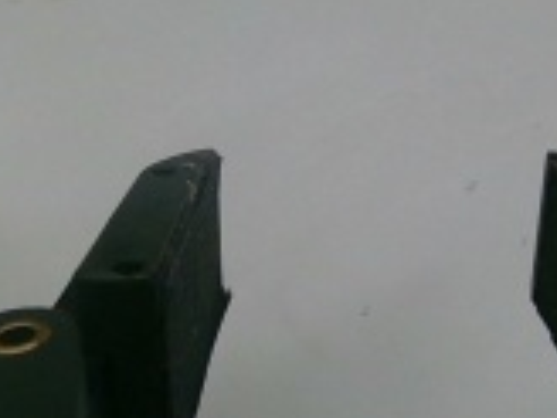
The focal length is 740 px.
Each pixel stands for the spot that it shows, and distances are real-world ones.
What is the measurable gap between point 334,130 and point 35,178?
87 mm

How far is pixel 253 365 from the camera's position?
176 mm

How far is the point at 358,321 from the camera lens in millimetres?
184

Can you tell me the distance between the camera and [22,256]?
191mm

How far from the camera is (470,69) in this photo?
0.798 feet

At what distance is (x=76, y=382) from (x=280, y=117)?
0.167 meters

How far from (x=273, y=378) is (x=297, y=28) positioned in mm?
127

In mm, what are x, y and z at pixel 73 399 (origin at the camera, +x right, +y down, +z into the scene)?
(-17, 16, 63)

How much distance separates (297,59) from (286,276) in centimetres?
8.3

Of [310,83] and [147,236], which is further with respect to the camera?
[310,83]

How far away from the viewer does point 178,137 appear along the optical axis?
21.8cm

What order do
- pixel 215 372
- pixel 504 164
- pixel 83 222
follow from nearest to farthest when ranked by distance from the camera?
pixel 215 372
pixel 83 222
pixel 504 164

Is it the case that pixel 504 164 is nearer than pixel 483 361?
No

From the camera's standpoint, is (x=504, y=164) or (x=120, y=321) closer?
(x=120, y=321)

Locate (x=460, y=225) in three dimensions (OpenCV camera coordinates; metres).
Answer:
(0.051, 0.005, 0.204)

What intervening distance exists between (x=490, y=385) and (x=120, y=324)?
0.124 metres

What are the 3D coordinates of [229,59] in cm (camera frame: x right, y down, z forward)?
(-1.6, -4.9, 23.9)

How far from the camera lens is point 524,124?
0.752 feet

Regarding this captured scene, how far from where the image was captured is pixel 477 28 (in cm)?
25.6

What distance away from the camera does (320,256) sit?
19.5 centimetres

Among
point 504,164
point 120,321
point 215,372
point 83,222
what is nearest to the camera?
point 120,321

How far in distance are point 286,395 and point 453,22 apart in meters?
0.151

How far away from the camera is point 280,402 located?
171 millimetres
